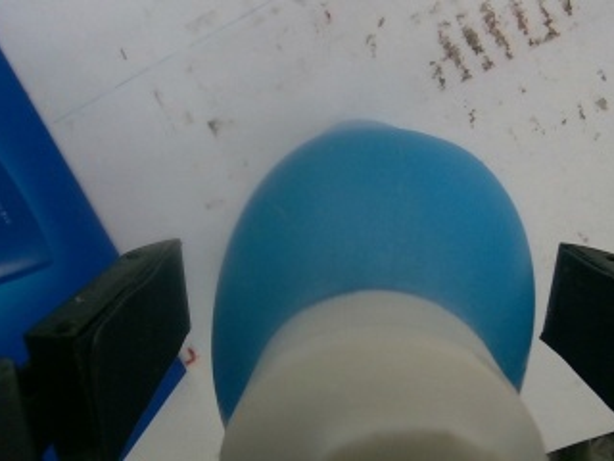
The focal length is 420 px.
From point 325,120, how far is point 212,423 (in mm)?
198

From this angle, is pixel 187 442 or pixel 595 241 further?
pixel 187 442

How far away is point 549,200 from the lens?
214 millimetres

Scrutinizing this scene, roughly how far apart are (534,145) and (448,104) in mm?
49

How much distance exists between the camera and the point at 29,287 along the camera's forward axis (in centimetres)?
17.6

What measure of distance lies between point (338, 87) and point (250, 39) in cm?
5.0

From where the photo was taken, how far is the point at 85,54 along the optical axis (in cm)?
21.8

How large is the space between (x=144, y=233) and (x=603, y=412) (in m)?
0.287

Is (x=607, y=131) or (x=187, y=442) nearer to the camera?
(x=607, y=131)

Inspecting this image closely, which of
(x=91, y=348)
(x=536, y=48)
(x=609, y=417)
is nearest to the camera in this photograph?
(x=91, y=348)

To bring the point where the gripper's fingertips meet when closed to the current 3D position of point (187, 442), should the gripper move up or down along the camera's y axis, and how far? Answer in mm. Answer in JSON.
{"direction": "down", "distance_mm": 128}

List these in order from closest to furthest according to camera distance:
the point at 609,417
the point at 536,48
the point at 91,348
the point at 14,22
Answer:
the point at 91,348 < the point at 536,48 < the point at 14,22 < the point at 609,417

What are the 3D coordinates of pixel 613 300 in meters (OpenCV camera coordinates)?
(0.058, 0.013, 0.076)

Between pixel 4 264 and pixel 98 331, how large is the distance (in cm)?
13.6

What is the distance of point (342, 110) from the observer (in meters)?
0.212

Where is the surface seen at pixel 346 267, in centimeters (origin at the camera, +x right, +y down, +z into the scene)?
(0.7, 0.7, 7.2)

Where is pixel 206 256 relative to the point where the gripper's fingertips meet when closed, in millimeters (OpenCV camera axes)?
(-71, 7, 125)

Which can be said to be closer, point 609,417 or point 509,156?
point 509,156

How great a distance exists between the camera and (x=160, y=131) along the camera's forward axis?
224mm

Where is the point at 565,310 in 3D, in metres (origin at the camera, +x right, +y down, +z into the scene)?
(0.057, 0.018, 0.090)

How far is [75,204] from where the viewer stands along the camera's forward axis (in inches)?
8.78

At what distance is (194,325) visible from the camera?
9.78 inches

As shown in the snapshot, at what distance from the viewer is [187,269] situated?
0.789 ft

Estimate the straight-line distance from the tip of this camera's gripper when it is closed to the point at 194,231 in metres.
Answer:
0.144

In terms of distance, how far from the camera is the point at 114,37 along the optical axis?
0.215 m

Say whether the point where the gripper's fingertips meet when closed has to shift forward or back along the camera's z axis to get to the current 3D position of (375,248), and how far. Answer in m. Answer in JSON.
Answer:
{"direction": "back", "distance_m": 0.040}

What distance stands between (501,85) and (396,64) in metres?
0.053
